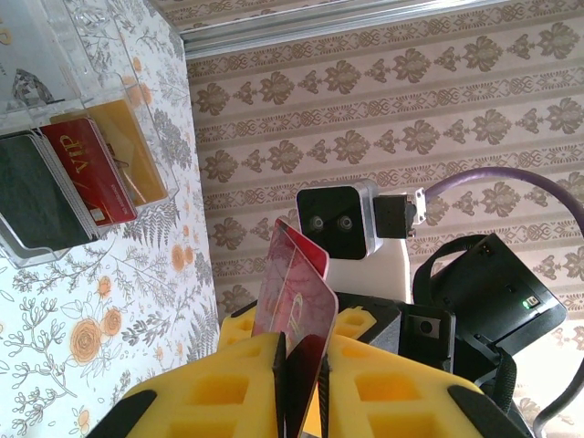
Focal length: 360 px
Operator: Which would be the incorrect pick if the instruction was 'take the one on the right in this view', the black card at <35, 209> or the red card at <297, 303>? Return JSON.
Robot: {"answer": "the black card"}
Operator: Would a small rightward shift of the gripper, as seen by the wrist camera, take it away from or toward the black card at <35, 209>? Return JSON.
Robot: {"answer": "away from"}
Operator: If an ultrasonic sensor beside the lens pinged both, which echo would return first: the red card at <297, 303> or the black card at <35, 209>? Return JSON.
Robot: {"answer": "the red card"}
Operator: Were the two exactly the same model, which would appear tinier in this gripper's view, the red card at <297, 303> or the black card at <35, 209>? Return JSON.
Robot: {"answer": "the black card"}
